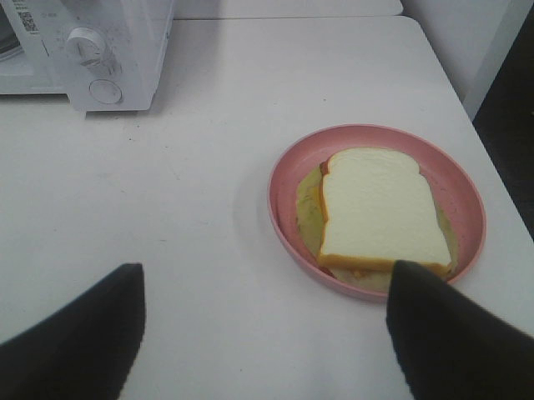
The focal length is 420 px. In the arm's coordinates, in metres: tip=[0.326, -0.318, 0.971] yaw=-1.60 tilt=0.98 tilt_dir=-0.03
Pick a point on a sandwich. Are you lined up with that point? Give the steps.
Sandwich: pixel (379, 212)
Where the gripper would land if it went straight down: below the image
Gap right in the image ≈ 0.107 m
Gap up in the image ≈ 0.149 m
Image right, in the arm's axes = (cos(yaw), sin(yaw)) = (cos(-1.60), sin(-1.60)) = (-0.029, -1.000)
Image up, in the arm's axes = (-sin(yaw), cos(yaw)) = (1.000, -0.029)
Move = gap right * image right + gap up * image up = 0.107 * (-0.029, -1.000) + 0.149 * (1.000, -0.029) = (0.146, -0.111) m
Target = tip + move = (0.326, -0.318) + (0.146, -0.111) = (0.472, -0.429) m
Length of the move = sqrt(0.146^2 + (-0.111)^2) = 0.183 m
Lined up (within 0.02 m)? 0.183 >= 0.02, so no
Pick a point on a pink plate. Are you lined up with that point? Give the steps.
Pink plate: pixel (288, 171)
Where the gripper would land if it went straight down: below the image
Gap right in the image ≈ 0.031 m
Gap up in the image ≈ 0.225 m
Image right, in the arm's axes = (cos(yaw), sin(yaw)) = (cos(-1.60), sin(-1.60)) = (-0.029, -1.000)
Image up, in the arm's axes = (-sin(yaw), cos(yaw)) = (1.000, -0.029)
Move = gap right * image right + gap up * image up = 0.031 * (-0.029, -1.000) + 0.225 * (1.000, -0.029) = (0.224, -0.038) m
Target = tip + move = (0.326, -0.318) + (0.224, -0.038) = (0.550, -0.356) m
Length of the move = sqrt(0.224^2 + (-0.038)^2) = 0.227 m
Lined up (within 0.02 m)? 0.227 >= 0.02, so no
